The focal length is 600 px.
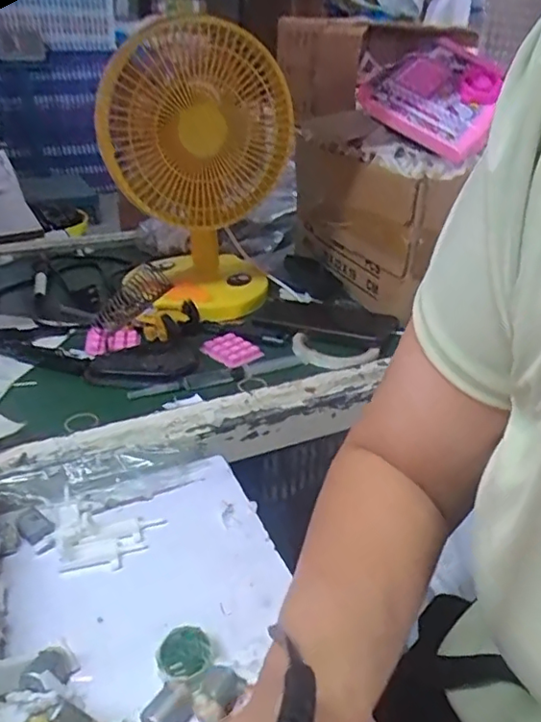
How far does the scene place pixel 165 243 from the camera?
0.93 metres

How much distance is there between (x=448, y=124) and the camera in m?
0.65

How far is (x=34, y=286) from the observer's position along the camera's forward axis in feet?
2.74

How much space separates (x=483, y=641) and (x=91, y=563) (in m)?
0.27

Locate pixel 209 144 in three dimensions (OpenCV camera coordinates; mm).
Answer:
(-76, -266, 742)

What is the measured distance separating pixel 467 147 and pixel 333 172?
239mm

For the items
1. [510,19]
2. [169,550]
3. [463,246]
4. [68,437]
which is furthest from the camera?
[510,19]

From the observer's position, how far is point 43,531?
439mm

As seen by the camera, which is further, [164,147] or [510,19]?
[510,19]

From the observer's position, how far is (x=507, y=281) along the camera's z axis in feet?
0.88

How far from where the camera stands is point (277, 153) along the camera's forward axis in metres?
0.73

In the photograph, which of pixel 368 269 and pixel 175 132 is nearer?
pixel 175 132

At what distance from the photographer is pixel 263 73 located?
0.66 m

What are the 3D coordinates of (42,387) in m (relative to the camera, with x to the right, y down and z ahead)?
(-0.230, 0.027, 0.608)

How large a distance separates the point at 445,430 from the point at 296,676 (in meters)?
0.21

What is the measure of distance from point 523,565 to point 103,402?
0.43 metres

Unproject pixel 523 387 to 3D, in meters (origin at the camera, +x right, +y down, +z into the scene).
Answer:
(0.117, 0.012, 0.272)

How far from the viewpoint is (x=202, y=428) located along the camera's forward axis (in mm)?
539

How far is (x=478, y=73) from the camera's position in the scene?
675mm

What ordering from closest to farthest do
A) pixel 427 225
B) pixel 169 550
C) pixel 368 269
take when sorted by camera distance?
1. pixel 169 550
2. pixel 427 225
3. pixel 368 269

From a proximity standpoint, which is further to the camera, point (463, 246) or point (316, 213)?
point (316, 213)

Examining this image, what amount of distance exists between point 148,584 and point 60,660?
7.6cm

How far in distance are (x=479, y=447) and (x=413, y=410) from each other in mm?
44
